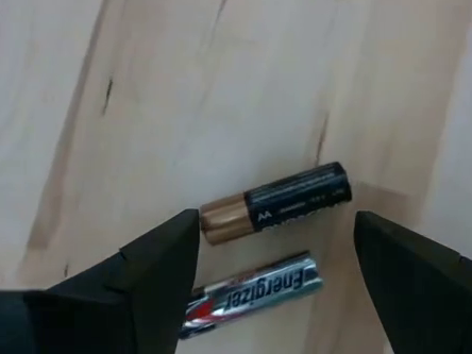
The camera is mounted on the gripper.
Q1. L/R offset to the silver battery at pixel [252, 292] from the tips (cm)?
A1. 0.9 to the left

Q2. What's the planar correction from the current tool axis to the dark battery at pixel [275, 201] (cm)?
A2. 0.1 to the left, 0.7 up

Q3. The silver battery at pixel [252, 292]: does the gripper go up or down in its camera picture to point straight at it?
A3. down

